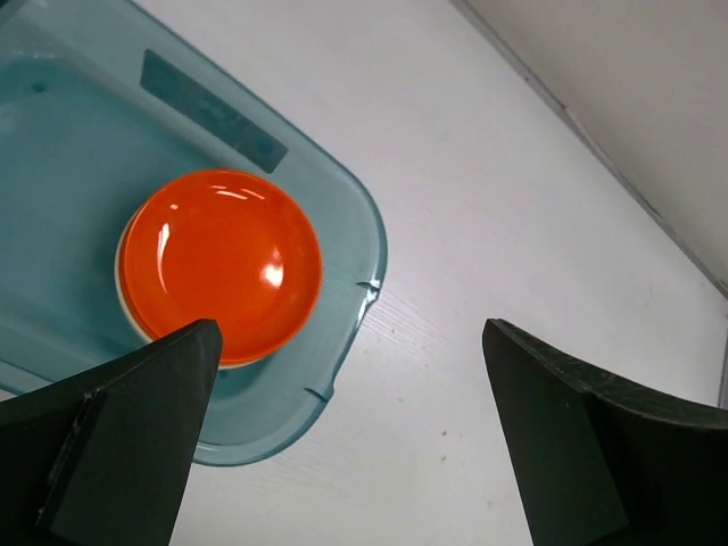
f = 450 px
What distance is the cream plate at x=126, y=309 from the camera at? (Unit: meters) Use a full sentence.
The cream plate at x=126, y=309 sits 0.311 meters from the camera.
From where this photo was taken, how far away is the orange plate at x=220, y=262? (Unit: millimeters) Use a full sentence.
Along the camera's viewing axis, the orange plate at x=220, y=262 is 353 millimeters out.
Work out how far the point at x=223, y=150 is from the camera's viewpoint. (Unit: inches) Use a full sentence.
In camera coordinates, the point at x=223, y=150 has a depth of 15.2 inches.
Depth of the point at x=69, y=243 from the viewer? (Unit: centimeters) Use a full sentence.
The point at x=69, y=243 sits 33.9 centimeters from the camera.
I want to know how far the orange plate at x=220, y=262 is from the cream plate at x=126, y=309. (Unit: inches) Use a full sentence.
A straight line from the orange plate at x=220, y=262 to the cream plate at x=126, y=309 would be 3.0 inches long.
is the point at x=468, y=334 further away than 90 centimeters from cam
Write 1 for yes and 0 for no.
0
